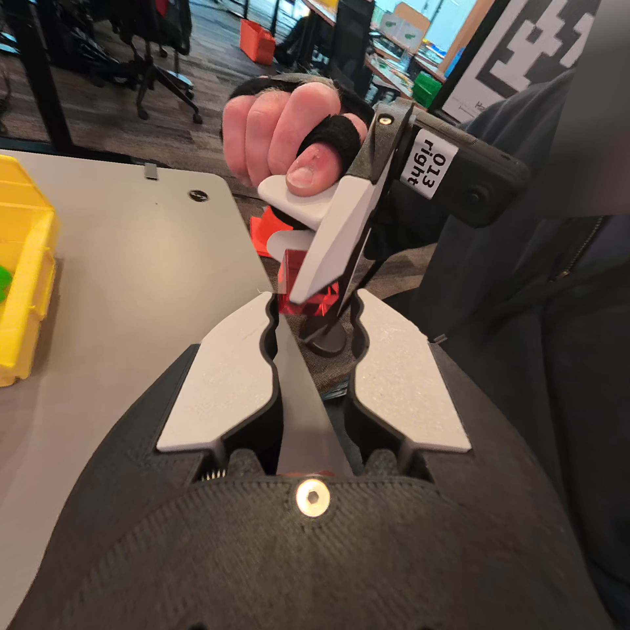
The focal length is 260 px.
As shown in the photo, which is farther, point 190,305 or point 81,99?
point 81,99

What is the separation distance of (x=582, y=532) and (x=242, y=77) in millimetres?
4013

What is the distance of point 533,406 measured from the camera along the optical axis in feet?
0.789

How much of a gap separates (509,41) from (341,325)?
41.07 inches

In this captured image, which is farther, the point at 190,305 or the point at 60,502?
the point at 190,305

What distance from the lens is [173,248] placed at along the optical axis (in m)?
0.398

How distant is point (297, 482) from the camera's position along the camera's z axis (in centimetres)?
5.1

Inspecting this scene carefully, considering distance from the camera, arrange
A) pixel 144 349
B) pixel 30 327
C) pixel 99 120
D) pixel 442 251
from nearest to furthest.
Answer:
pixel 30 327
pixel 144 349
pixel 442 251
pixel 99 120

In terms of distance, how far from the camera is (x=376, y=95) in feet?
6.513

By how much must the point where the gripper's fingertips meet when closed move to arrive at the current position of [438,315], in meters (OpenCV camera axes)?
(0.151, 0.011, 0.181)

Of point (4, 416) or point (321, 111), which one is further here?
point (4, 416)

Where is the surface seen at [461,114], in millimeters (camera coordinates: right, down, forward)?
(322, -440, 580)

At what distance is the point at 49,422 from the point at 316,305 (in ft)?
0.934

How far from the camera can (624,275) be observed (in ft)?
0.689

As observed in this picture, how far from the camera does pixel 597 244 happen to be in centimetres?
22.5

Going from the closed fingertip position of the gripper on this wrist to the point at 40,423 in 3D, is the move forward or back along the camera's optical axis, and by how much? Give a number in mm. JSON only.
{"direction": "forward", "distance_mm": 95}

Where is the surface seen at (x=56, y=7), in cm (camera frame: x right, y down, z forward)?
(-153.2, -182.8, 156.9)

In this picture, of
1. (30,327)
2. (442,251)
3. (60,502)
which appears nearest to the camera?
(60,502)

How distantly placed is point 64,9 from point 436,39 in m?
3.969

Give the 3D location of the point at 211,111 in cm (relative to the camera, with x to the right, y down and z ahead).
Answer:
(-85.2, -167.9, 218.4)

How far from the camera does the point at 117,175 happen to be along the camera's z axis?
44.1 centimetres

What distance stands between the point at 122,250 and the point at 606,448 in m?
0.554

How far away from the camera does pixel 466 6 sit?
317.4 centimetres

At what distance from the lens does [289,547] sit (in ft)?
0.141

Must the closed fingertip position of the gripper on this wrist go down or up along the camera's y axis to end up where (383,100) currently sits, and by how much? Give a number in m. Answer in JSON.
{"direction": "up", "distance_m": 2.252}

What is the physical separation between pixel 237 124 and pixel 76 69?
106.21 inches

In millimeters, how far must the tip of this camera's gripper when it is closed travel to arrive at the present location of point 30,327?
282
